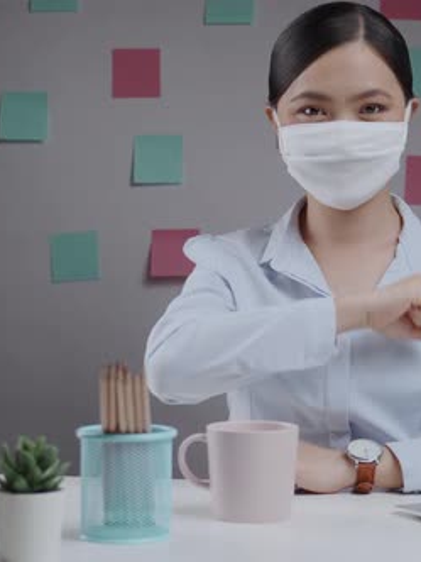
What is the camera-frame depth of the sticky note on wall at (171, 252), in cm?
230.1
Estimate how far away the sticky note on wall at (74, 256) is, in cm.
230.9
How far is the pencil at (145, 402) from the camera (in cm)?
111.2
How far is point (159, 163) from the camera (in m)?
2.305
